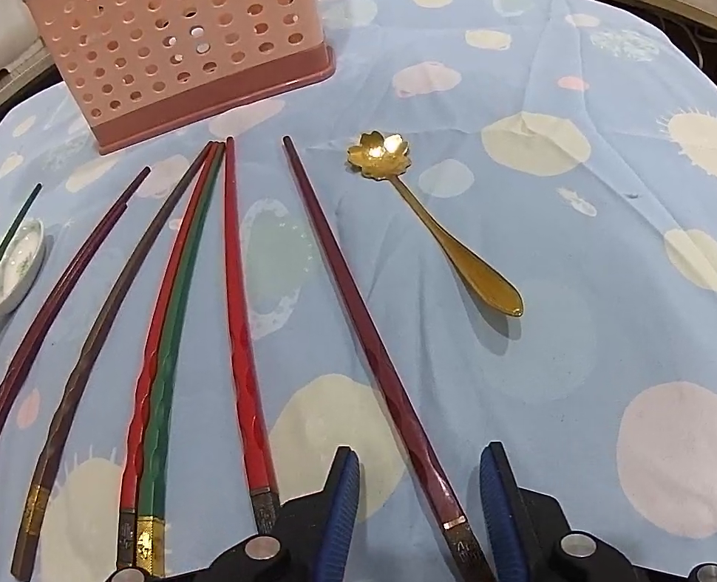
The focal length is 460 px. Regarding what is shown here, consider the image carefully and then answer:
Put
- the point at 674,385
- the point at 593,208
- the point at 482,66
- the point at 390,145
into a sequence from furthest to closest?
the point at 482,66 → the point at 390,145 → the point at 593,208 → the point at 674,385

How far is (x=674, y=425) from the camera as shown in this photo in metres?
0.107

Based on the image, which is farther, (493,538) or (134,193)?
(134,193)

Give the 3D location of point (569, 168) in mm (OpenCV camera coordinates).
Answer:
(89, -56, 179)

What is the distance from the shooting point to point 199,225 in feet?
0.668

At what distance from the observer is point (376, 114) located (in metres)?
0.238

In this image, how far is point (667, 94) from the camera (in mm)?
213

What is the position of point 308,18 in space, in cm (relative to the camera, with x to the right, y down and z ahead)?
(-3.7, -17.2, 25.2)

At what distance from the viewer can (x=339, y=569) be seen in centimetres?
8.3

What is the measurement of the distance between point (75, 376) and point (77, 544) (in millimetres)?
70

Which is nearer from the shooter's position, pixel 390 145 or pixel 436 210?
pixel 436 210

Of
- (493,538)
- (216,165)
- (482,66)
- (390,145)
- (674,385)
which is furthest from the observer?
(482,66)

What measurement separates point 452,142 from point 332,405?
13.6cm

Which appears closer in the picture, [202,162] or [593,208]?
[593,208]

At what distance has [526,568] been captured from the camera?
0.066m

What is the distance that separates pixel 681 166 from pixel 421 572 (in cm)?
20.6

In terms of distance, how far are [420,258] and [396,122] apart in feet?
0.330

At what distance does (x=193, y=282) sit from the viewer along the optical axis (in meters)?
0.183

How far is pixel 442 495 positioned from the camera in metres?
0.111

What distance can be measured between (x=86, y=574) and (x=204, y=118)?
0.266 m

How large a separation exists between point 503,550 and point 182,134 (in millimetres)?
287

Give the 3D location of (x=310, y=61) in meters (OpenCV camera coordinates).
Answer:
(-0.036, -0.151, 0.275)

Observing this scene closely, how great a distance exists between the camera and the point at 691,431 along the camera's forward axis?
104mm
